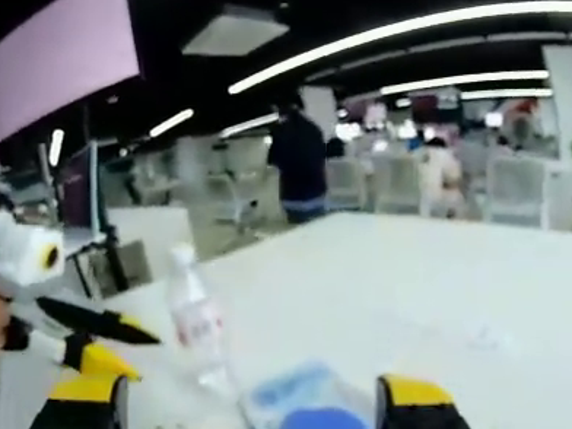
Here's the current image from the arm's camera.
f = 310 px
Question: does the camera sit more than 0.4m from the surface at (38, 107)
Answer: yes

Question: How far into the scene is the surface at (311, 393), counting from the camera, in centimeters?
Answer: 28.7cm

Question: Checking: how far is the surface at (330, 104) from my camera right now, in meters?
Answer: 5.257m

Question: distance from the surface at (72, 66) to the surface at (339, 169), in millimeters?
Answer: 2805mm

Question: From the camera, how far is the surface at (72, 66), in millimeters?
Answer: 589mm

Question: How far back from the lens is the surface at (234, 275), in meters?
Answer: 0.719m

